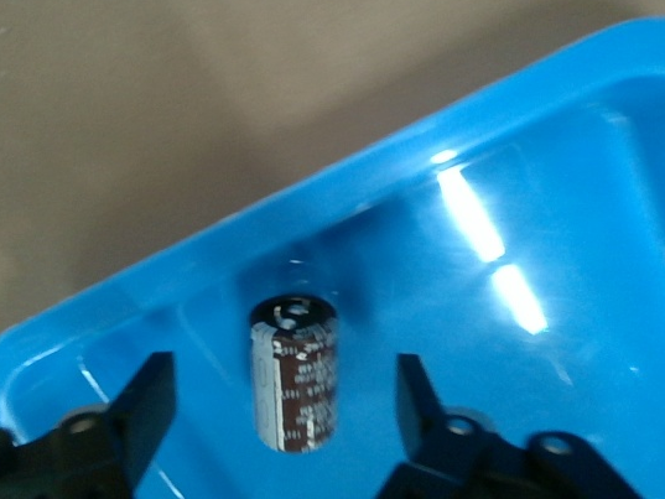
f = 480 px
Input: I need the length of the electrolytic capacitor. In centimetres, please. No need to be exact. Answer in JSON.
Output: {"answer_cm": 5}
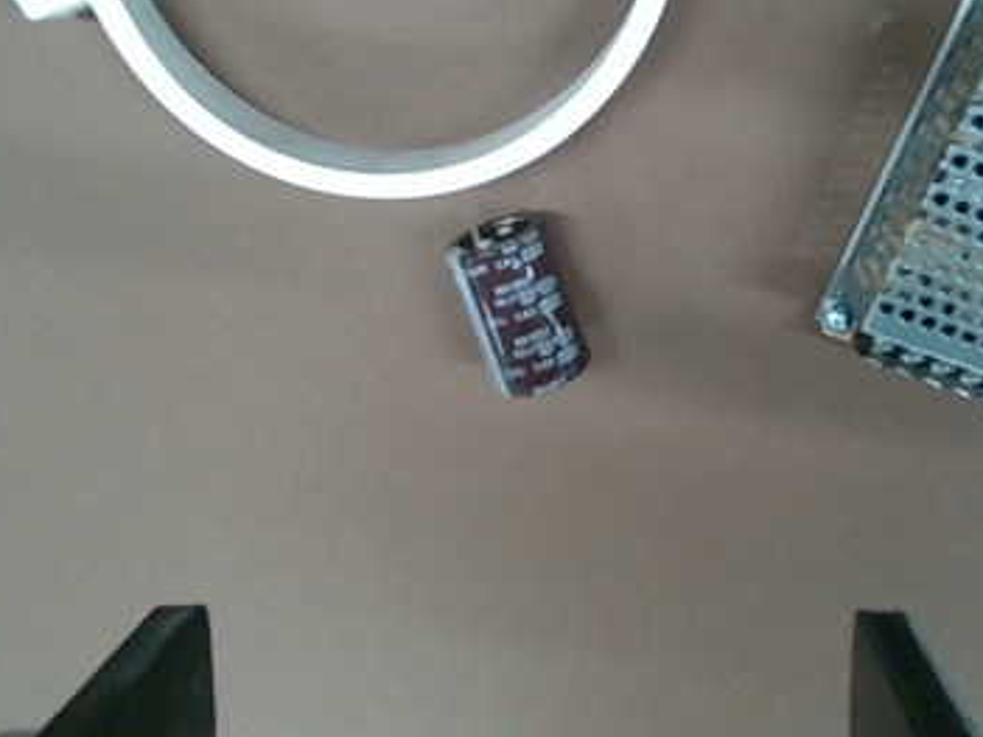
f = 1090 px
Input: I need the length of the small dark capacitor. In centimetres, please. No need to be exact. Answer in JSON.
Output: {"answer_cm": 5}
